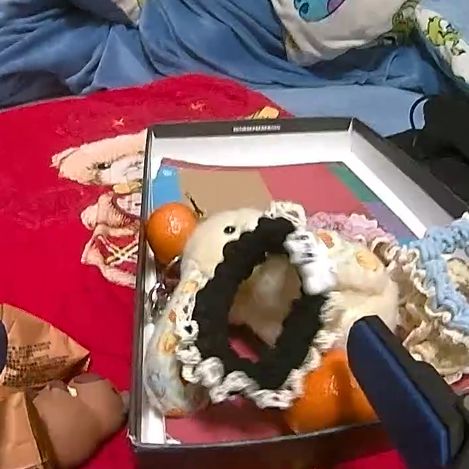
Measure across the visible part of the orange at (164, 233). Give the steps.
Physical span: about 3.3 cm
Opposite edges: (154, 255), (181, 203)
Span in the image = sqrt((181 - 154)^2 + (255 - 203)^2) = 59 px
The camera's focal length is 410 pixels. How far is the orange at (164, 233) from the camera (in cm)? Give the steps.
Depth = focal length * physical span / span in the image = 410 * 3.3 / 59 = 22.9 cm
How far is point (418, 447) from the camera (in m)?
0.06
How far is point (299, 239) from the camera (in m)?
0.14
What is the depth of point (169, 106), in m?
0.58
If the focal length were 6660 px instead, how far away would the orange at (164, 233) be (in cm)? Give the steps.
Depth = focal length * physical span / span in the image = 6660 * 3.3 / 59 = 372.5 cm
